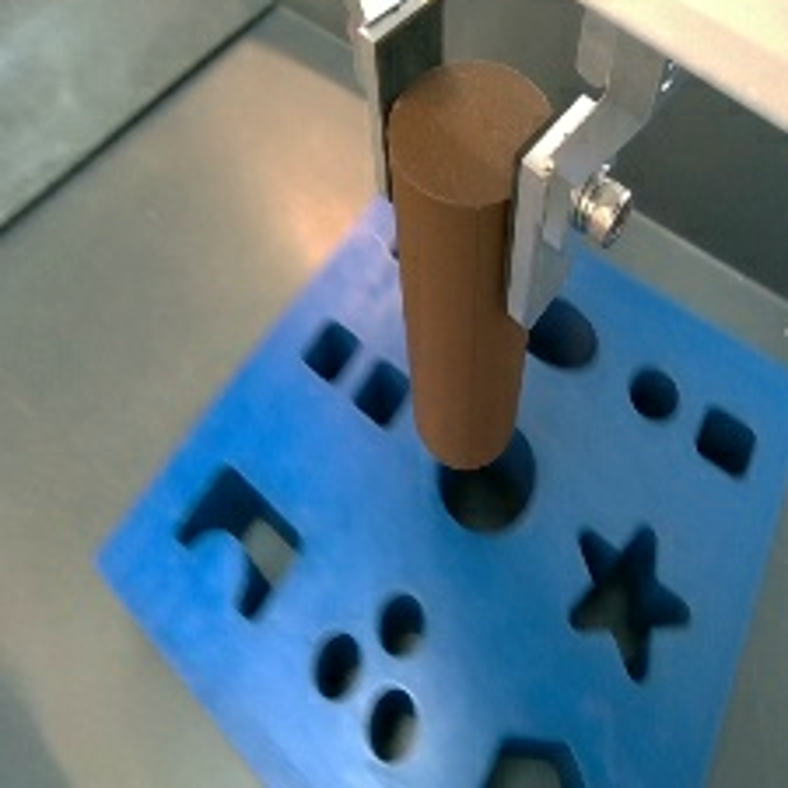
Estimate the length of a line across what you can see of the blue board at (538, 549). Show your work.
Physical size ~ 24.2 cm
Edge pixels: (181, 452), (752, 607)
Size in pixels = sqrt((752 - 181)**2 + (607 - 452)**2) = 592 px
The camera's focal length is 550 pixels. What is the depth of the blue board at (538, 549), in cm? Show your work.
Depth = focal length * physical size / size in pixels = 550 * 24.2 / 592 = 22.5 cm
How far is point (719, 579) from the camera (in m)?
0.211
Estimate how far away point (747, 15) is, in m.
0.066
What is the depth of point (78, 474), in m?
0.299
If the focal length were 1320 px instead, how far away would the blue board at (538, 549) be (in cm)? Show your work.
Depth = focal length * physical size / size in pixels = 1320 * 24.2 / 592 = 54.0 cm
